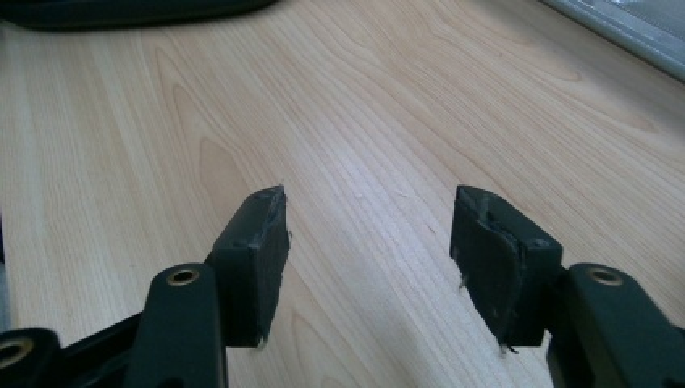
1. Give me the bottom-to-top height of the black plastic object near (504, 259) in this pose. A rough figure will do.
3 in.
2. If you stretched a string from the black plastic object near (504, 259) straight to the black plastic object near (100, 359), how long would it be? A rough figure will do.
4 in.
